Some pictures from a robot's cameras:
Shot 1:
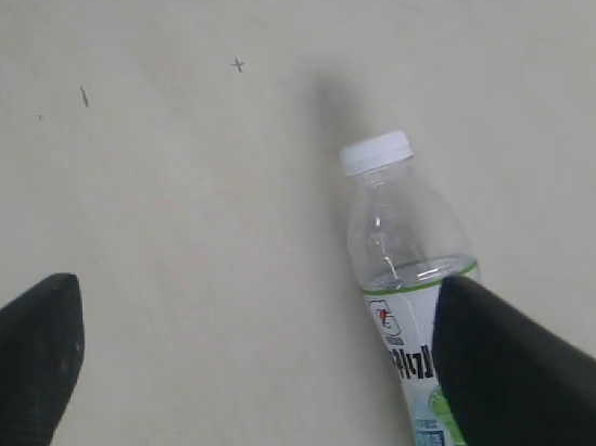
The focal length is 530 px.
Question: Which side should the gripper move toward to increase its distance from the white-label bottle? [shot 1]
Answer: left

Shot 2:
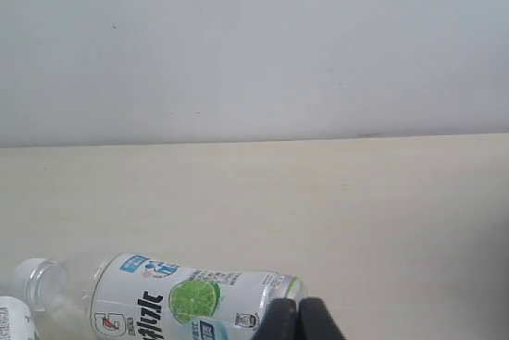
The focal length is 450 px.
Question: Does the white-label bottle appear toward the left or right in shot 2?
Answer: left

